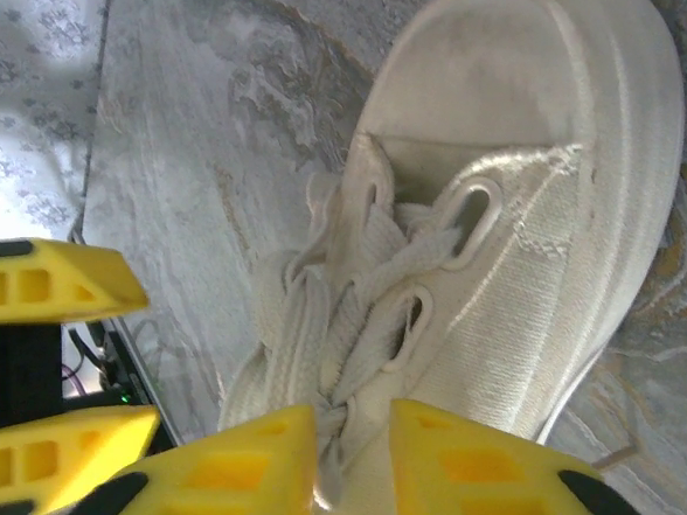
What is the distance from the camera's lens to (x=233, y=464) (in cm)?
7.3

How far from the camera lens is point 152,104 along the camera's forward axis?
401 mm

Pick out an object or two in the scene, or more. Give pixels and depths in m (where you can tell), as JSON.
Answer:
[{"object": "counter", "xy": [172, 146], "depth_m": 0.371}, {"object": "sneaker", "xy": [522, 203], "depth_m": 0.103}, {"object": "laces", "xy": [359, 321]}]

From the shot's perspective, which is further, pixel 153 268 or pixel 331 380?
pixel 153 268

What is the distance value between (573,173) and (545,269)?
2.2 cm

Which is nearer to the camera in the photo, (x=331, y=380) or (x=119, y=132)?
(x=331, y=380)

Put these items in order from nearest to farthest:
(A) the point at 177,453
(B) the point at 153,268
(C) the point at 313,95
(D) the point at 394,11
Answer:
(A) the point at 177,453 < (D) the point at 394,11 < (C) the point at 313,95 < (B) the point at 153,268

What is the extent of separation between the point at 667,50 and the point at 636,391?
0.304 feet

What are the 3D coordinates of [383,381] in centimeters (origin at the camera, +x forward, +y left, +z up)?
(11.9, -1.1, -3.2)

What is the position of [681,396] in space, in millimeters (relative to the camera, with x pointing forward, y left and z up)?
(123, -93, -38)

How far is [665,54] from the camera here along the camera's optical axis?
108 millimetres

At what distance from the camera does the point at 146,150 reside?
16.37 inches

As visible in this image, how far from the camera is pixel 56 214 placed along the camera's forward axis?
2.006ft

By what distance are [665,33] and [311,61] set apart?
165mm

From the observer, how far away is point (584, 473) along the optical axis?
0.207ft

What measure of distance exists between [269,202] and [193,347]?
0.15 meters

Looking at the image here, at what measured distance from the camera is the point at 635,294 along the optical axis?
0.12 m

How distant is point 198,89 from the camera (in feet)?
1.09
